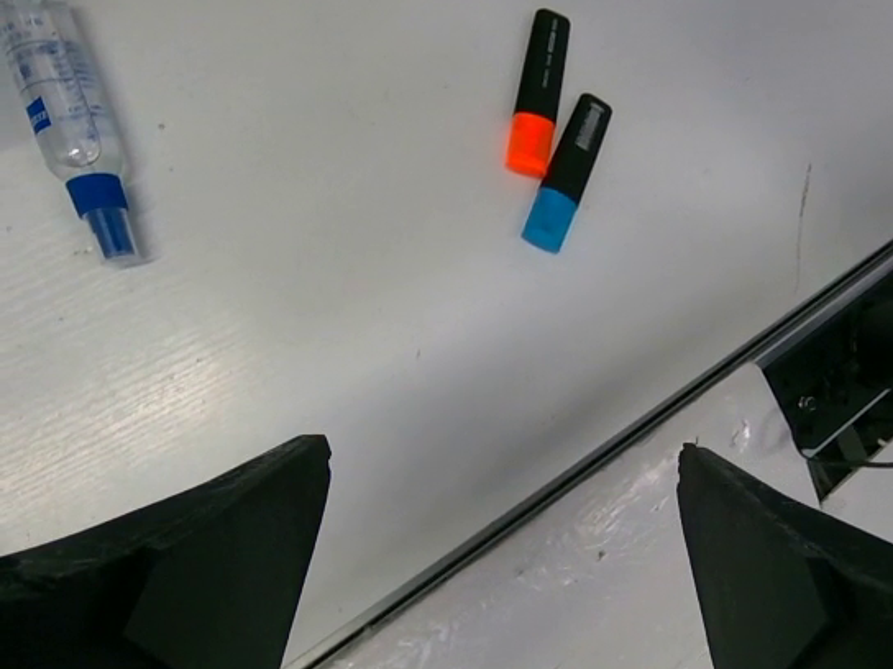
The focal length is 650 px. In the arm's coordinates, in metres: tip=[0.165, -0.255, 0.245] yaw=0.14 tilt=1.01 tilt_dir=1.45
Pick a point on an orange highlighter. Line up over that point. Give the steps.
Orange highlighter: at (531, 146)
Where the gripper would land: (362, 439)
Offset right in the image ≈ 0.091 m
Offset up in the image ≈ 0.176 m
Image right, in the arm's axes = (cos(yaw), sin(yaw)) = (cos(0.14), sin(0.14)) = (0.990, 0.140)
Image up, in the arm's axes = (-sin(yaw), cos(yaw)) = (-0.140, 0.990)
Move = offset right * image right + offset up * image up = 0.091 * (0.990, 0.140) + 0.176 * (-0.140, 0.990) = (0.065, 0.187) m
Goal = tip + move = (0.165, -0.255) + (0.065, 0.187) = (0.230, -0.068) m
Distance to move = sqrt(0.065^2 + 0.187^2) = 0.198 m
Lined up before moving (within 0.02 m)? 0.198 >= 0.02, so no
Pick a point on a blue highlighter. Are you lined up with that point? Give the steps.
Blue highlighter: at (555, 204)
Where the gripper would land: (362, 439)
Offset right in the image ≈ 0.108 m
Offset up in the image ≈ 0.142 m
Image right, in the arm's axes = (cos(yaw), sin(yaw)) = (cos(0.14), sin(0.14)) = (0.990, 0.140)
Image up, in the arm's axes = (-sin(yaw), cos(yaw)) = (-0.140, 0.990)
Move = offset right * image right + offset up * image up = 0.108 * (0.990, 0.140) + 0.142 * (-0.140, 0.990) = (0.087, 0.156) m
Goal = tip + move = (0.165, -0.255) + (0.087, 0.156) = (0.252, -0.099) m
Distance to move = sqrt(0.087^2 + 0.156^2) = 0.179 m
Lined up (within 0.02 m)? 0.179 >= 0.02, so no
